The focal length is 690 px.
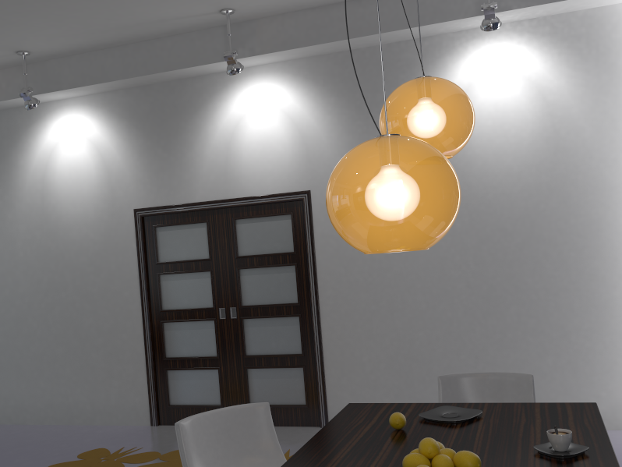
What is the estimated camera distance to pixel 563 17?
211 inches

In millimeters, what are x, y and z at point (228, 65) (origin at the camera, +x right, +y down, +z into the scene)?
(-660, -1349, 5571)

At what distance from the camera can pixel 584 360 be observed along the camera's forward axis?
17.5ft

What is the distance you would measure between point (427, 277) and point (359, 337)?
0.77 metres

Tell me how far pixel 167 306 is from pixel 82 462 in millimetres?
1619

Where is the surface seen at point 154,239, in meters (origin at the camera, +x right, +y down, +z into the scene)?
(-1.47, 0.06, 6.48)

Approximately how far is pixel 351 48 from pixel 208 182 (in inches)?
68.2

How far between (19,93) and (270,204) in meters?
2.43

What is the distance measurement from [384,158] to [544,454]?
4.30ft

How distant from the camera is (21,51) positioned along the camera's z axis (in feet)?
20.1

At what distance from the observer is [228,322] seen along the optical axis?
6252mm

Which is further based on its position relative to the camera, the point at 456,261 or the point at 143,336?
the point at 143,336

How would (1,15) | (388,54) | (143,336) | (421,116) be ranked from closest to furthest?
1. (421,116)
2. (1,15)
3. (388,54)
4. (143,336)

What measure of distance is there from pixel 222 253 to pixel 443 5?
2799mm

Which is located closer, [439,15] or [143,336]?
[439,15]

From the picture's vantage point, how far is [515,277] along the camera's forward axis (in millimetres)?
5476

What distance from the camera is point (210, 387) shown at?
6330 mm

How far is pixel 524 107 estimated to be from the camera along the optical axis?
5.45 meters

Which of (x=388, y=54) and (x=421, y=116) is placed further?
(x=388, y=54)

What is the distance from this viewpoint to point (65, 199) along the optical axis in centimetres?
676

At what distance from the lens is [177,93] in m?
6.38

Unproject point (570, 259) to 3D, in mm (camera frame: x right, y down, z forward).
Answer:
(1992, 199, 5353)

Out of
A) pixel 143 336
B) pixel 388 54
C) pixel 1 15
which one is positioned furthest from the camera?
pixel 143 336
